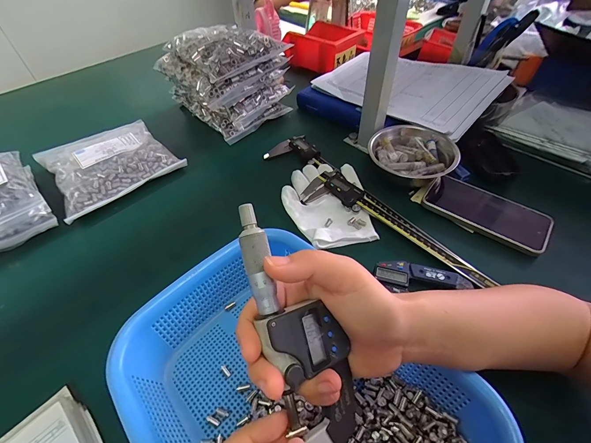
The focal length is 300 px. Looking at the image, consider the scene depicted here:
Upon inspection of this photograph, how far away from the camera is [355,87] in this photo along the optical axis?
22.59 inches

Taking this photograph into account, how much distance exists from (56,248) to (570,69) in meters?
0.818

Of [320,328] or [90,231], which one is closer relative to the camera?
[320,328]

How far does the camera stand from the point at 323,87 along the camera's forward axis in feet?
1.949

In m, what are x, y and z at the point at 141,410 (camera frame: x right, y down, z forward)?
(-0.116, 0.143, 0.223)

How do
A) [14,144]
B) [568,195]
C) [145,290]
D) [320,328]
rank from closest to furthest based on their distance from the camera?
[320,328] < [145,290] < [568,195] < [14,144]

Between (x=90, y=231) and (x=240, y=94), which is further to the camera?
(x=240, y=94)

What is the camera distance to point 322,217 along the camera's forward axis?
1.384 feet

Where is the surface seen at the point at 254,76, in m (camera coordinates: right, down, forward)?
(-0.072, -0.254, 0.518)

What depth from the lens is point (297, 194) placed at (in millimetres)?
453

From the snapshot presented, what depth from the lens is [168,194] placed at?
48.1 centimetres

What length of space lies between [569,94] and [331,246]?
1.689ft

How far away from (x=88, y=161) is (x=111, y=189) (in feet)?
0.205

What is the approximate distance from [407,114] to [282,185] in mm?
260

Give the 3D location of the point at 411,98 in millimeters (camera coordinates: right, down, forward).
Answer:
(209, -222, 534)

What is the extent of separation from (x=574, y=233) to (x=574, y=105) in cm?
28.8

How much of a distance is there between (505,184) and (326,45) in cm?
46.5

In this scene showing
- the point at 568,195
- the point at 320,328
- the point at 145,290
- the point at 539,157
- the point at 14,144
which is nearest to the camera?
the point at 320,328

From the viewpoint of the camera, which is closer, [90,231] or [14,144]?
[90,231]

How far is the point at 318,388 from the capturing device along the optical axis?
0.172 metres

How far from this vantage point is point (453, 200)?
42.1 centimetres

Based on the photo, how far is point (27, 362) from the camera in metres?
0.328

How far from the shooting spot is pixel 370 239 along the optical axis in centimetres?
39.1
